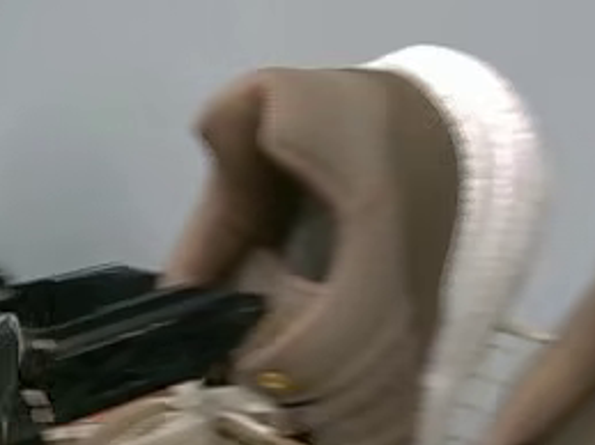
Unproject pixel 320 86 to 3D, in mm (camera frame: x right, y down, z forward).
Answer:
(6, -40, 264)

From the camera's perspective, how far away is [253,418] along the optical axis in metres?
0.271

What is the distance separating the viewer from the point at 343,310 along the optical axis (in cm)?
26.2

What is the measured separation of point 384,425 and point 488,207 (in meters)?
0.076

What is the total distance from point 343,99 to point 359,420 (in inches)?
3.73

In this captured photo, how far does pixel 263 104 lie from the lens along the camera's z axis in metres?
0.262

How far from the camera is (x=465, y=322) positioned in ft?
0.947

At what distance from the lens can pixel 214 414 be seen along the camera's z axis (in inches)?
10.71

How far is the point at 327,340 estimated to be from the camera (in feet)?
0.858

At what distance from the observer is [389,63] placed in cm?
30.2

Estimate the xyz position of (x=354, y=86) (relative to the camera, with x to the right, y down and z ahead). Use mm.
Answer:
(17, -41, 270)

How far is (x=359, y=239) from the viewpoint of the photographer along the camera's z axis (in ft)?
0.859

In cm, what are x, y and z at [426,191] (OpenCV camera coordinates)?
(3.8, -0.9, 27.2)

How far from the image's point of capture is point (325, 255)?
0.309 meters

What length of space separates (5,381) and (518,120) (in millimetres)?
228
